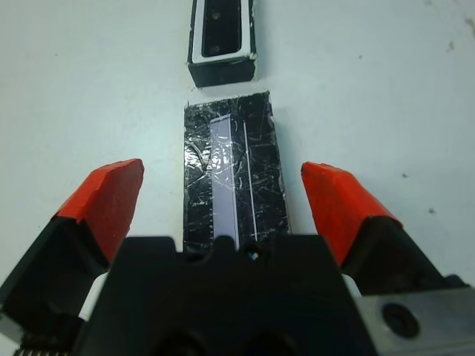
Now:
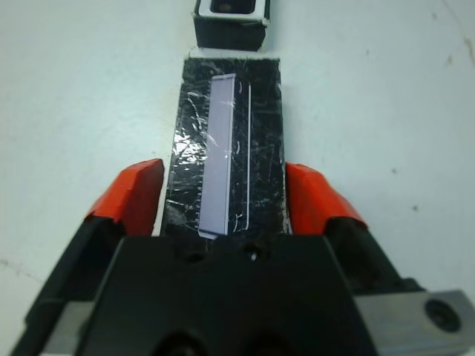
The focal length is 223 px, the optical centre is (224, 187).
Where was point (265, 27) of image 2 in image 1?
[253, 60]
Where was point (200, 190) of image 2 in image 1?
[211, 229]
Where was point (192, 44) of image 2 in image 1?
[191, 86]
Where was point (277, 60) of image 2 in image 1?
[267, 93]
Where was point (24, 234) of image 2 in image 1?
hidden
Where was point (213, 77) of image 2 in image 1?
[211, 120]
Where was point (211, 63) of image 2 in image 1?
[208, 107]
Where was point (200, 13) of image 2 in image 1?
[193, 61]
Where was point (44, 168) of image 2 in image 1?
hidden
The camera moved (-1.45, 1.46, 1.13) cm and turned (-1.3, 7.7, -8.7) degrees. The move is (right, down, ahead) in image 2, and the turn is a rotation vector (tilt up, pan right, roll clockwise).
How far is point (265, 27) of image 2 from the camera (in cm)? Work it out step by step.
Match in image 1: (253, 60)
Lens distortion: small
With the camera's turn undone = (253, 60) rotated by (1.3, -7.7, 8.7) degrees = (242, 59)
Shift in y = 59 - 27 = 32 px
Pixels from centre = 59 - 187 = -128 px
Depth = (focal length · move down - pixels from centre · move ahead) / shift = (223 · 1.46 - (-128) · 1.13) / 32 = (325.58 - (-144.64)) / 32 = 470.22 / 32 = 14.7 cm
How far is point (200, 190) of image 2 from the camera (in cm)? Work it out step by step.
Match in image 1: (211, 229)
Lens distortion: small
With the camera's turn undone = (211, 229) rotated by (1.3, -7.7, 8.7) degrees = (175, 220)
Shift in y = 220 - 190 = 30 px
Pixels from centre = 220 - 187 = 33 px
Depth = (focal length · move down - pixels from centre · move ahead) / shift = (223 · 1.46 - 33 · 1.13) / 30 = (325.58 - 37.29) / 30 = 288.29 / 30 = 9.6 cm
